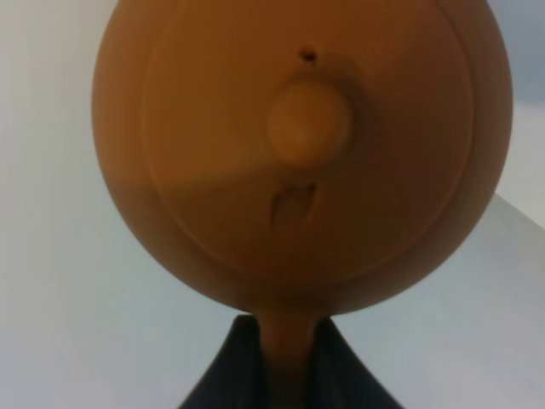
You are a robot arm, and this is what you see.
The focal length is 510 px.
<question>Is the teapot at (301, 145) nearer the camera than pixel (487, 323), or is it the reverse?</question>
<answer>teapot at (301, 145)</answer>
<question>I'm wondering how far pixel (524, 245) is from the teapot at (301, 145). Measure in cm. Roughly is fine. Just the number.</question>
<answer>24</answer>
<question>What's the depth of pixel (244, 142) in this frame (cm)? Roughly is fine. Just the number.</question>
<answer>9</answer>
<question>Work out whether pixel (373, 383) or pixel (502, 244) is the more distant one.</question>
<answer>pixel (502, 244)</answer>
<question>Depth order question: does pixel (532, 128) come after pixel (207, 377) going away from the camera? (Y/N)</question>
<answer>Y</answer>
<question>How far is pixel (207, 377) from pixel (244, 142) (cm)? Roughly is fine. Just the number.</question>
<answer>4</answer>
